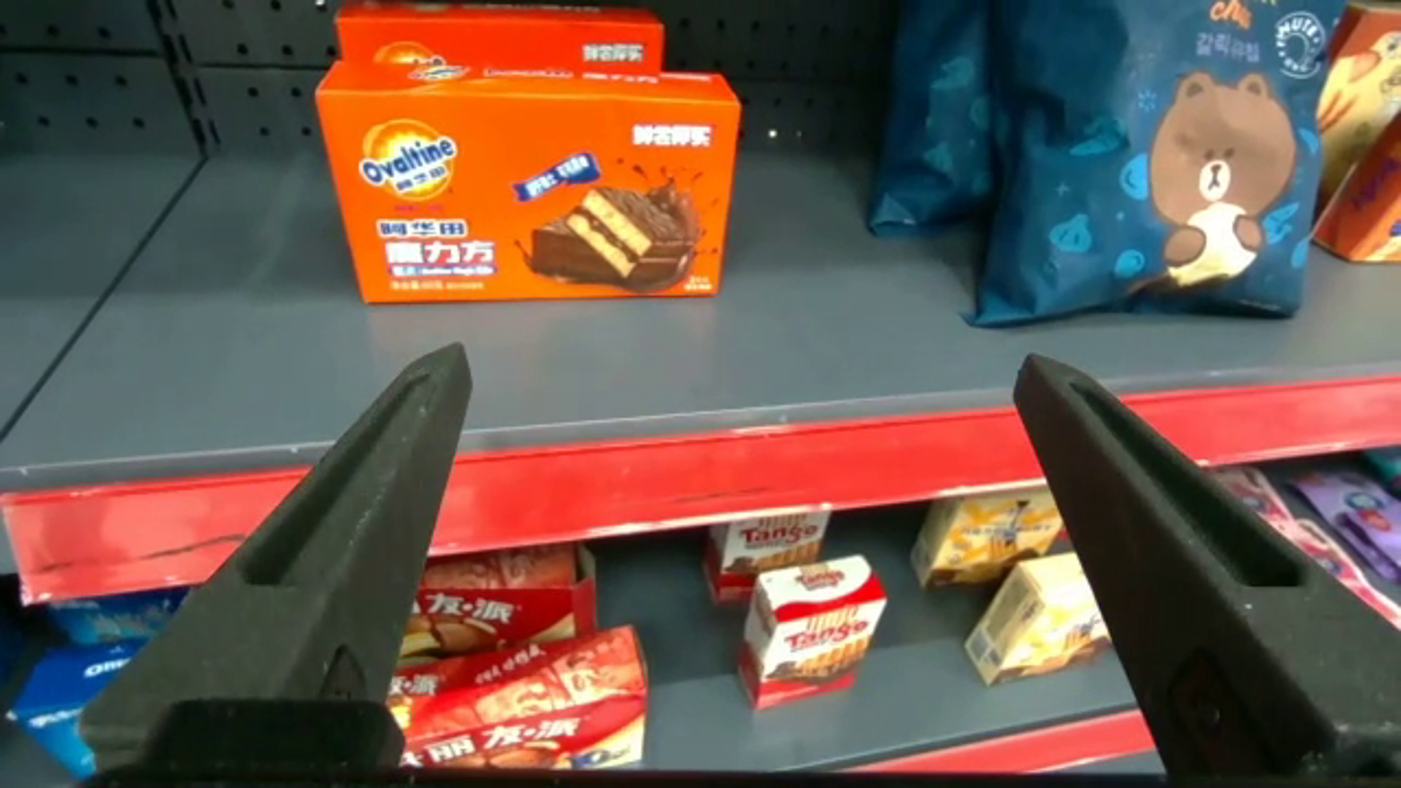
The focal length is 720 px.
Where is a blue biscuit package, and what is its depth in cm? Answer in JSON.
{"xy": [931, 189], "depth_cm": 45.0}
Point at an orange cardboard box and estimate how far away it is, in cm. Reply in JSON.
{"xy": [1360, 226], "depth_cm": 48.1}
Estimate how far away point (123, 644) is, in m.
0.518
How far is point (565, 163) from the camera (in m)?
0.326
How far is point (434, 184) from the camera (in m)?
0.317
